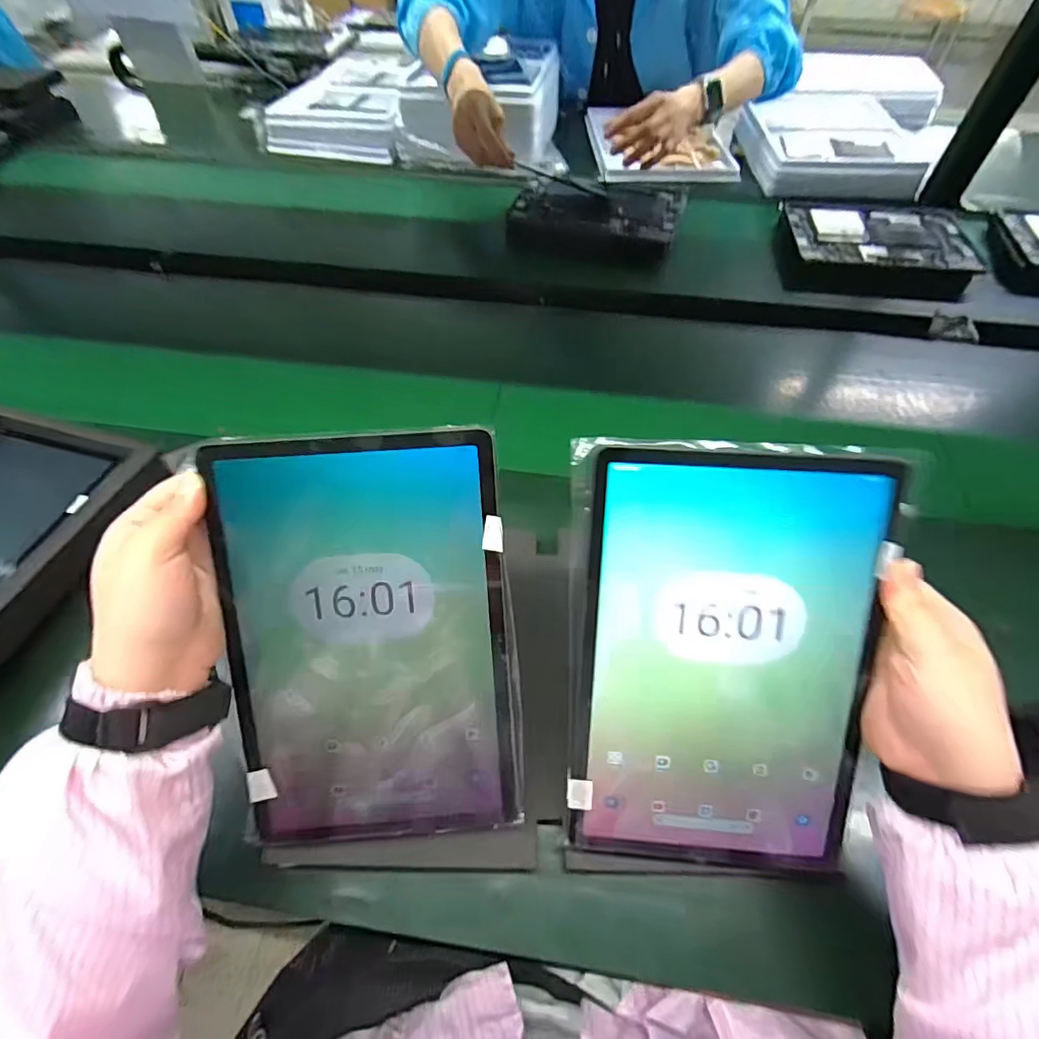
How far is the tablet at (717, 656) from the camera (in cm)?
30.3
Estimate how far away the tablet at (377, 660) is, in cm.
31.4
